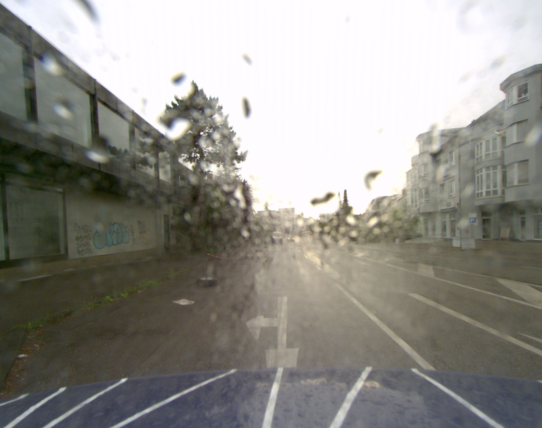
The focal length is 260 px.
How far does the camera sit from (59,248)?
11.3 m

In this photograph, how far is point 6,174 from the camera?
26.6ft

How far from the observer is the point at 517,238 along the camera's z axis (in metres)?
20.3

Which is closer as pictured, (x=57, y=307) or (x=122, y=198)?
(x=57, y=307)

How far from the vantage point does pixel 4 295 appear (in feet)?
22.4

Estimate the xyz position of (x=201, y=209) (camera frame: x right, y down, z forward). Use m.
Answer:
(-5.53, -0.27, 21.45)

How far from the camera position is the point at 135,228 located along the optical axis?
15.1 m

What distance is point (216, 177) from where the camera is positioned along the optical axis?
30.1m

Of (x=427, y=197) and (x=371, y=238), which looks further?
(x=371, y=238)

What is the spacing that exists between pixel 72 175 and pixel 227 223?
46.7 ft

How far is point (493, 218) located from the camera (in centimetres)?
2219

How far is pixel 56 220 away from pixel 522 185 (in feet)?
91.7

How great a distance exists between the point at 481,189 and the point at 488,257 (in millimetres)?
10268

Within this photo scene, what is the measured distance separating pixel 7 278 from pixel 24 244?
9.77ft

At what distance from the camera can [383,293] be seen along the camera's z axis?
22.0 feet

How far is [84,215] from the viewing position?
1130 centimetres

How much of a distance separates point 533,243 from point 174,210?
2639 centimetres

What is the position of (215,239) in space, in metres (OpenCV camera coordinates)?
(-5.11, 2.46, 24.62)

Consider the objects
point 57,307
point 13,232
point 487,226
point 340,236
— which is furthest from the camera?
point 340,236

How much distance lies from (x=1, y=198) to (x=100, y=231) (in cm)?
427

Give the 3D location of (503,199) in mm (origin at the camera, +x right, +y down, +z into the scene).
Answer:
(18170, -1060, 19714)

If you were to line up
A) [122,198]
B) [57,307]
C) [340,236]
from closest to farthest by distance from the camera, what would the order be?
[57,307] < [122,198] < [340,236]

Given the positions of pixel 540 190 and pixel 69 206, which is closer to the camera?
pixel 69 206
